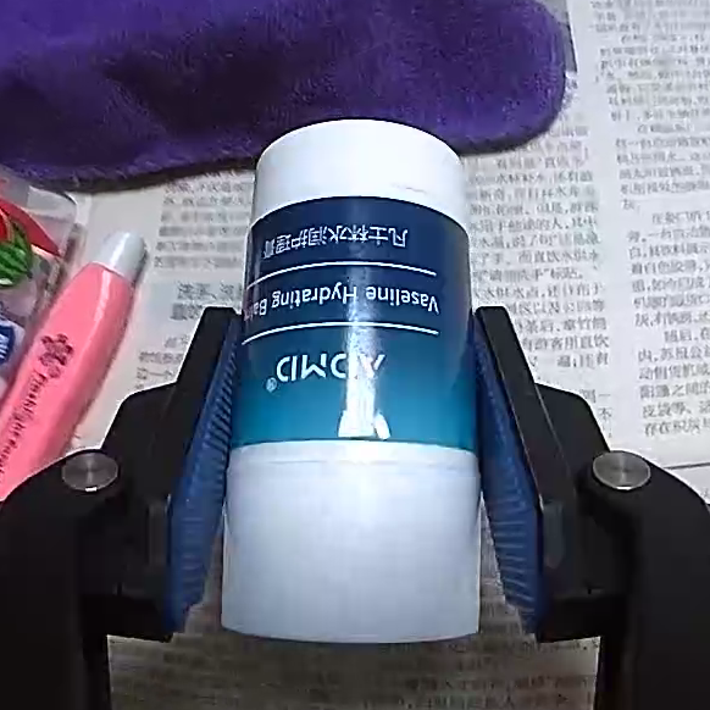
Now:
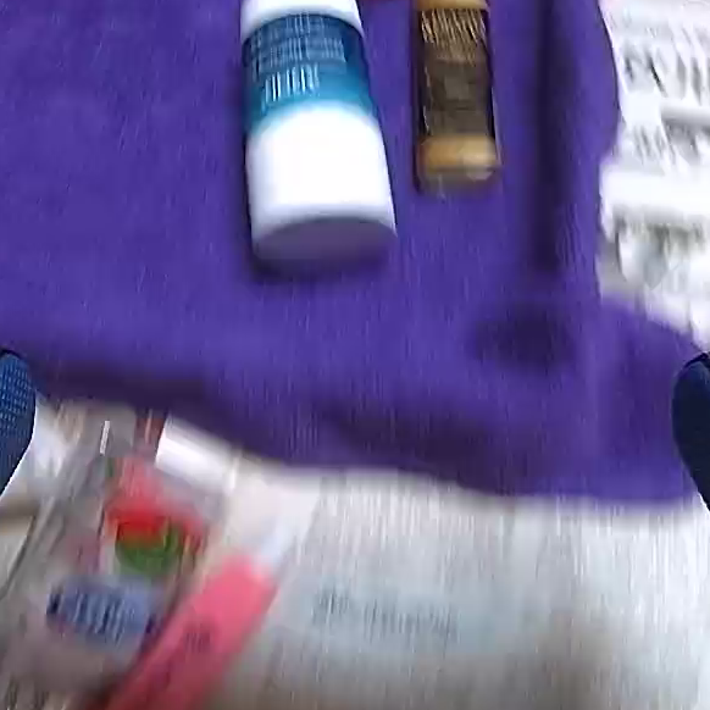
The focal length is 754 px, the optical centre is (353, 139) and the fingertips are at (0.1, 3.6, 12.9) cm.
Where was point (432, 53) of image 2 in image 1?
out of view
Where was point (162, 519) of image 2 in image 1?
[6, 218]
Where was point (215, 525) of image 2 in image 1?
[67, 249]
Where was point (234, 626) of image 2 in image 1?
[94, 336]
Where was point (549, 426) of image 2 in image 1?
[335, 30]
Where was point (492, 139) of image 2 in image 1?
out of view
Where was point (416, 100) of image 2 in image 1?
out of view
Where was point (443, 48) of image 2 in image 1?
out of view
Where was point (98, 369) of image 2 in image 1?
out of view
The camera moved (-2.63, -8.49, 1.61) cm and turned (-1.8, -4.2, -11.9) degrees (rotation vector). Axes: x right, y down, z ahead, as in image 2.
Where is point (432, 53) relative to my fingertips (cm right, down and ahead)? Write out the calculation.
In image 1: out of view, so can't triangulate
Estimated depth ≈ 21.5 cm
Right of the camera = (x − centre x) × depth ÷ focal length = (432 − 353) × 21.5 ÷ 754 = 2.3 cm
Down from the camera = (y − centre y) × depth ÷ focal length = (53 − 139) × 21.5 ÷ 754 = -2.5 cm
From the fingertips = (right, down, depth) − fingertips = (2.3, -2.5, 21.5) − (0.1, 3.6, 12.9) = (2.2, -6.1, 8.6) cm
Between the fingers? no
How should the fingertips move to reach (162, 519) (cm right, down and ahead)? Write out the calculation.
In image 1: (6, 218)
Lens distortion: too large to triangulate
Estimated depth ≈ 14.6 cm
Right of the camera ≈ -4.2 cm
Down from the camera ≈ 8.3 cm
From the fingertips = (right, down, depth) − fingertips = (-4.2, 8.3, 14.6) − (0.1, 3.6, 12.9) = (-4.3, 4.7, 1.7) cm
Between the fingers? no
